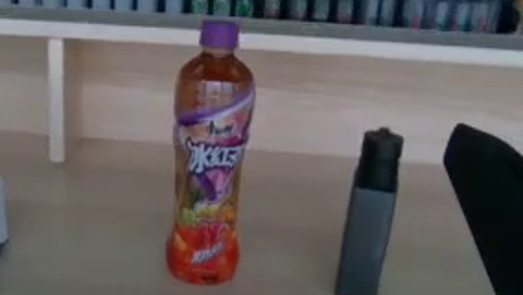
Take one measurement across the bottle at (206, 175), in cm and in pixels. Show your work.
Real span: about 21.2 cm
Opposite edges: (196, 283), (222, 23)
Span in the image = sqrt((222 - 196)^2 + (283 - 23)^2) = 261 px
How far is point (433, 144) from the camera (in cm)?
80.7
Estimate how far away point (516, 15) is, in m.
2.044
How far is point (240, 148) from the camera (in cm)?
45.7
